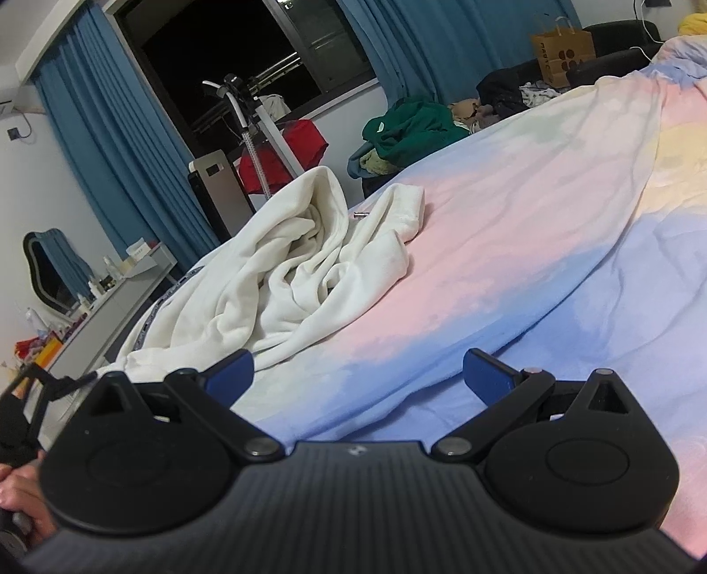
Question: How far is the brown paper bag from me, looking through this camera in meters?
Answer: 1.06

